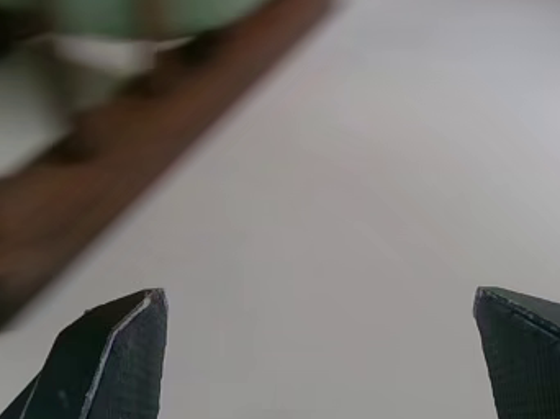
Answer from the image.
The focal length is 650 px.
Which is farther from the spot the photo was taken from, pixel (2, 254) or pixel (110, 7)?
pixel (110, 7)
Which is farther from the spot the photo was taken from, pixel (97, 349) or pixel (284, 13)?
pixel (284, 13)
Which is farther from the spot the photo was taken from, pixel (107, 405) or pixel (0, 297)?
pixel (0, 297)
